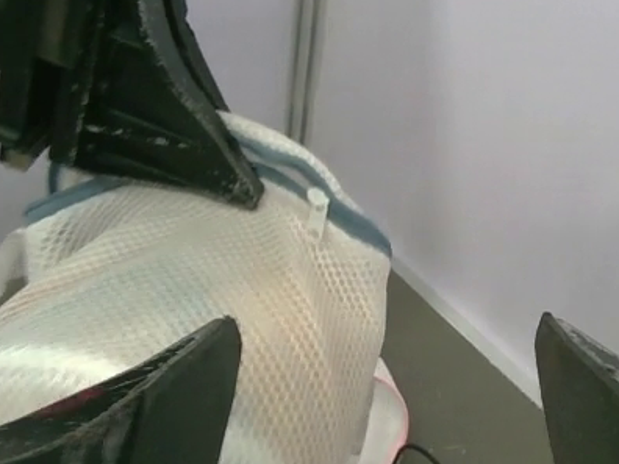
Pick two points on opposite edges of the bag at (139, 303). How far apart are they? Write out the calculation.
Real size ~ 17.2 cm
Edges: (14, 234), (364, 428)
Size in pixels = sqrt((364 - 14)**2 + (428 - 234)**2) = 400 px
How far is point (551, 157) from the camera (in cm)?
66.2
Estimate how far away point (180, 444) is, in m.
0.108
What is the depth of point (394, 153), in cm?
84.9
